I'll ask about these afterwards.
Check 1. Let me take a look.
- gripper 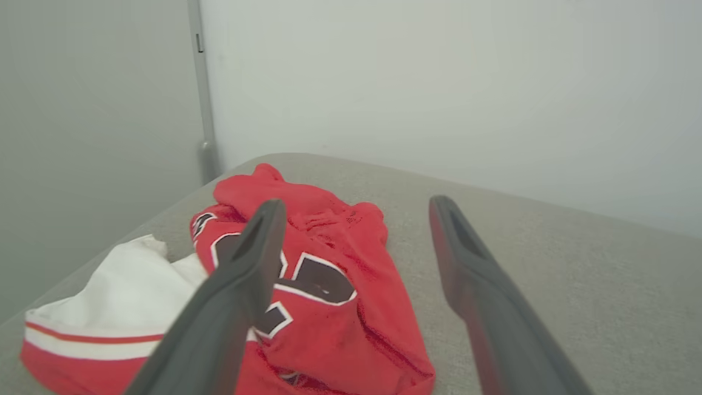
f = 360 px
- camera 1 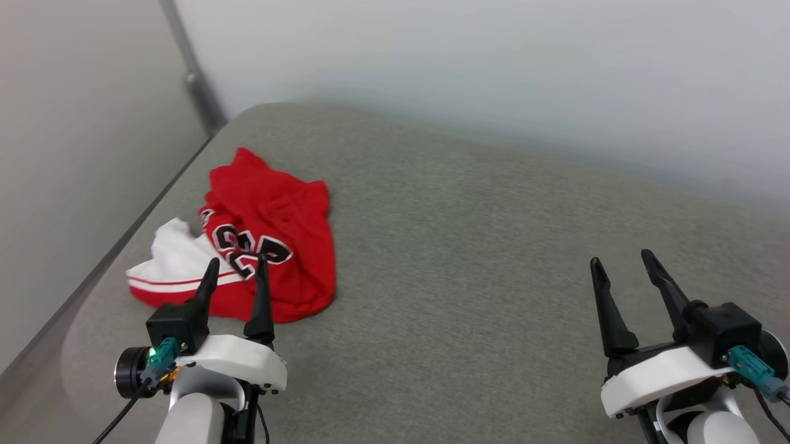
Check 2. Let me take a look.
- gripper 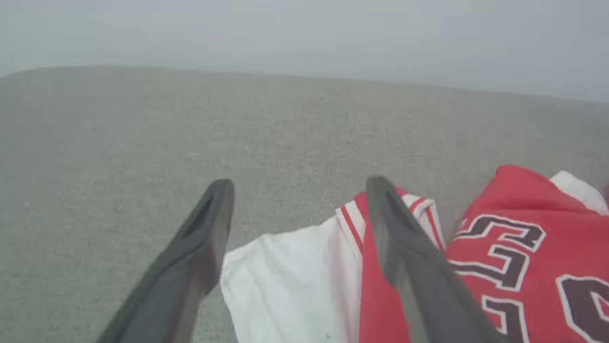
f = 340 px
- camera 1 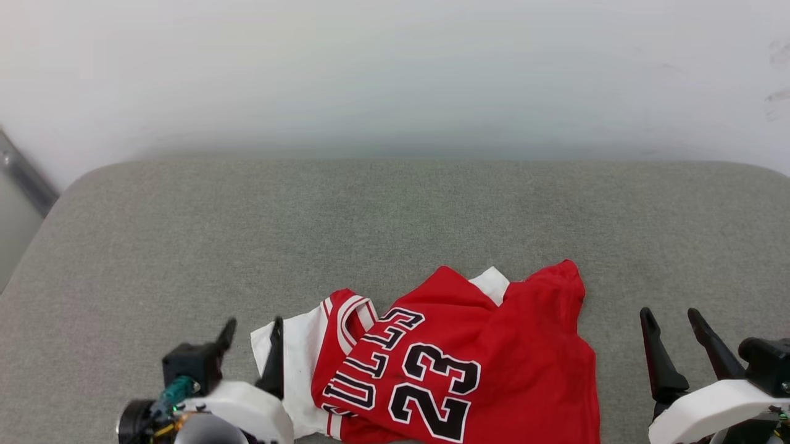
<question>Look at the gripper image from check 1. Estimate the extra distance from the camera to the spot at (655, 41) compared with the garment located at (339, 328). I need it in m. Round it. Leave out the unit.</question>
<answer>0.27</answer>
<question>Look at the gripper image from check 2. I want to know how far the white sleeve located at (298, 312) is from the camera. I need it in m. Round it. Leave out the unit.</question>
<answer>0.21</answer>
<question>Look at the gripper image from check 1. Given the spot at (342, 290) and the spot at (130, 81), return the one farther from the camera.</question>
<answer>spot at (130, 81)</answer>
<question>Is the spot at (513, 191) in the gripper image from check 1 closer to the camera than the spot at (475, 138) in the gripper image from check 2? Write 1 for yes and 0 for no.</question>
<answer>0</answer>
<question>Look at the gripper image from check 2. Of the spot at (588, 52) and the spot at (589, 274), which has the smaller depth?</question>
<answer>spot at (589, 274)</answer>
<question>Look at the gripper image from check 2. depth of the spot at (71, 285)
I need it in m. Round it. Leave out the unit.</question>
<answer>0.21</answer>
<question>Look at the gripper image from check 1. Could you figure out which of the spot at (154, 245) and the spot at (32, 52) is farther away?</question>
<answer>spot at (32, 52)</answer>
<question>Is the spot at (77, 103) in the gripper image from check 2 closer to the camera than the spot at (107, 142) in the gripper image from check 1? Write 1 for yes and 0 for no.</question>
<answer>1</answer>
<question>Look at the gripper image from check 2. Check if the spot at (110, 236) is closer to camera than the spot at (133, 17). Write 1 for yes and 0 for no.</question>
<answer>1</answer>
